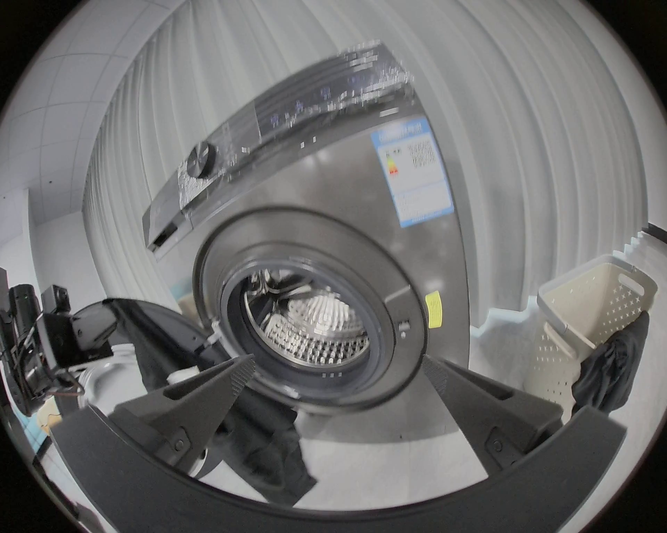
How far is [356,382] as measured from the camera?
1.026 ft

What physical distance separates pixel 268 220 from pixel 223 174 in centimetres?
9.4

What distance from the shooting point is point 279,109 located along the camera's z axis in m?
0.174

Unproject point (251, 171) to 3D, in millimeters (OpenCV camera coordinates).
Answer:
(-109, -125, 210)

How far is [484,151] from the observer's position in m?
0.461

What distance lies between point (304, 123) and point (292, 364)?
49.7cm

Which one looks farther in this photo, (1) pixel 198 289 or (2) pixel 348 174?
(1) pixel 198 289

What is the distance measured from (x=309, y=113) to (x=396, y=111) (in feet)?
0.320

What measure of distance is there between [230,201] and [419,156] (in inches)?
10.01

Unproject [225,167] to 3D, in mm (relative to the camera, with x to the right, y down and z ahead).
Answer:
(-150, -137, 207)

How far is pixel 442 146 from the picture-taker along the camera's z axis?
478 millimetres

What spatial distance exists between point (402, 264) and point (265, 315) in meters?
0.505

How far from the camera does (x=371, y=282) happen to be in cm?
24.3

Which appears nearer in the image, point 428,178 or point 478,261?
point 428,178

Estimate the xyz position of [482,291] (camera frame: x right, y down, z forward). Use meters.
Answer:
(0.606, 0.104, 0.608)

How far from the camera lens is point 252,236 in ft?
0.842

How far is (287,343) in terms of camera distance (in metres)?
0.491

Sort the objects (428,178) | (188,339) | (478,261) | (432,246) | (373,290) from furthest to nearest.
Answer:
(478,261) > (188,339) > (373,290) > (432,246) > (428,178)

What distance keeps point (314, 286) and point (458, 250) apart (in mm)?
483

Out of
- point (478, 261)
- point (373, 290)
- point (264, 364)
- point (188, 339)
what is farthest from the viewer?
point (478, 261)

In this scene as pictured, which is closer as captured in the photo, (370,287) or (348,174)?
(348,174)

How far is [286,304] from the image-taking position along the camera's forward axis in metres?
0.670

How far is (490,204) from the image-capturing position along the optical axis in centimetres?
53.3
